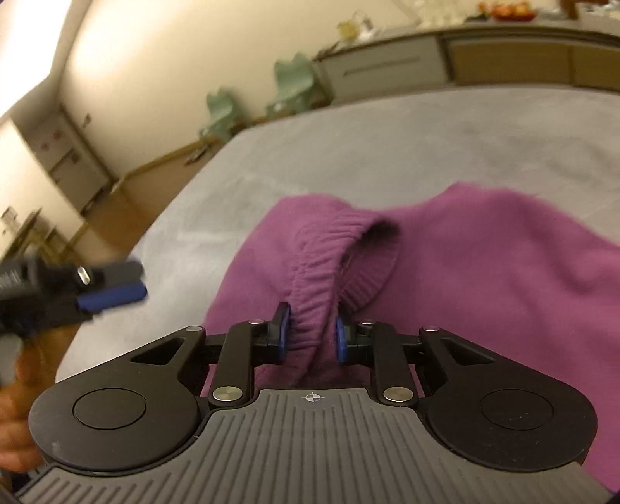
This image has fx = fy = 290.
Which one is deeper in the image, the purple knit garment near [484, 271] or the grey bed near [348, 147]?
grey bed
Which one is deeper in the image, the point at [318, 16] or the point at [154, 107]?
point at [154, 107]
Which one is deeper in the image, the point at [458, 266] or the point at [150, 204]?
point at [150, 204]
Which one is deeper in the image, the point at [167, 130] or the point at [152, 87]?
point at [167, 130]
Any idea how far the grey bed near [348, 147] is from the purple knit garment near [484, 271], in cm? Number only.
28
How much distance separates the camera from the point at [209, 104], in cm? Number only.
206
